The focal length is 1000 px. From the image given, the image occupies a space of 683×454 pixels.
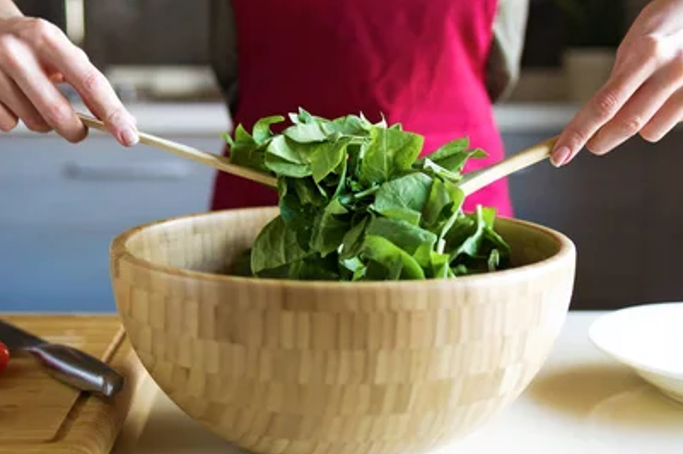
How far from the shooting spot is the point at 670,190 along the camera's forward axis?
2.34 m

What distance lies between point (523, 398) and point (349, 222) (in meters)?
0.22

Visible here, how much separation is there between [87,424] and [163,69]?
2.33 m

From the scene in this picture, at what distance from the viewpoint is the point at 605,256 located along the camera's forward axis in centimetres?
239

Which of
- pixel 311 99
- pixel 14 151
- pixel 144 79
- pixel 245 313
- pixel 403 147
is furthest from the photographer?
pixel 144 79

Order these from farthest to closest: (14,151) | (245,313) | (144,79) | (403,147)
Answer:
1. (144,79)
2. (14,151)
3. (403,147)
4. (245,313)

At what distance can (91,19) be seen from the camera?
282cm

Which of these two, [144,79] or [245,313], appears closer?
[245,313]

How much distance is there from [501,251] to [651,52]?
0.18 meters

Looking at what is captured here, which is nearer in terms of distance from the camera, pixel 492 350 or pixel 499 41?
pixel 492 350

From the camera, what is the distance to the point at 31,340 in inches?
30.7

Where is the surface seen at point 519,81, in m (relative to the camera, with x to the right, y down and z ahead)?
(0.49, -0.40, 2.74)

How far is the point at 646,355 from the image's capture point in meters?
0.78

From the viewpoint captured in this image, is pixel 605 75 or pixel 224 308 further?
pixel 605 75

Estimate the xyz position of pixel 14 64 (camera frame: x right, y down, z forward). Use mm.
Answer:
(-236, -118, 717)

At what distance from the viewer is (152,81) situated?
282cm

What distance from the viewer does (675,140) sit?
7.58 ft

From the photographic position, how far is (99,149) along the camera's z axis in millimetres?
2255

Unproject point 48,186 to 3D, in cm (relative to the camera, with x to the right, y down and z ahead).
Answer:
(-67, -9, 227)

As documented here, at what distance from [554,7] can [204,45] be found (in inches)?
39.3

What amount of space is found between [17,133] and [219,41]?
1.18 m

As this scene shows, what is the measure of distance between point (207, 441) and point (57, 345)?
0.15 m

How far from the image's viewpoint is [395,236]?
57cm
